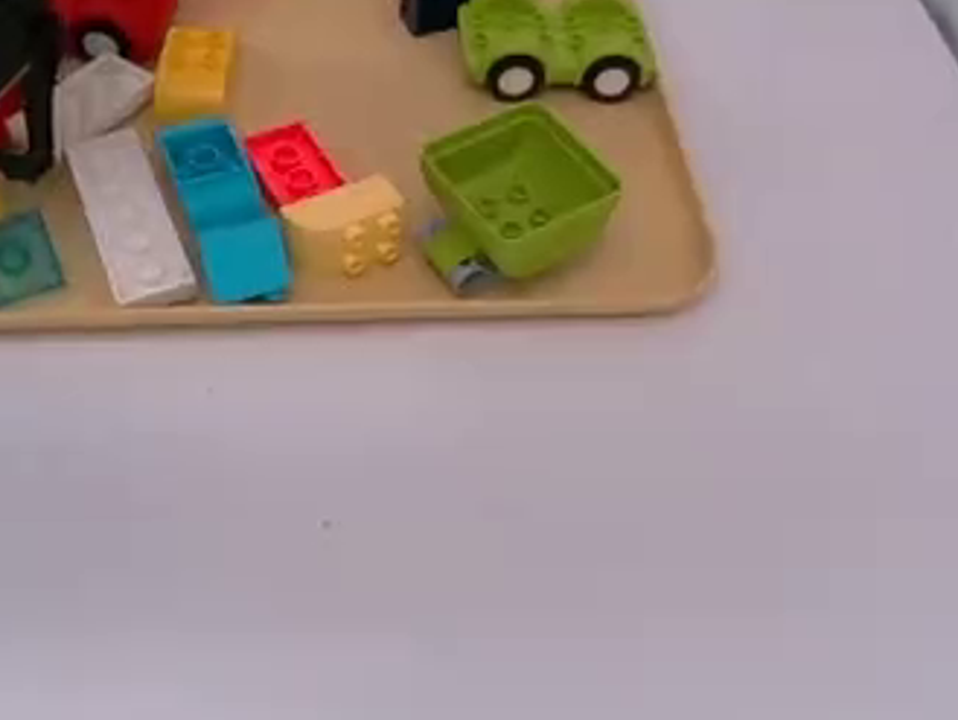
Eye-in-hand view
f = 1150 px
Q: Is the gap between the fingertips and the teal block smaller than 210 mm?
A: nope
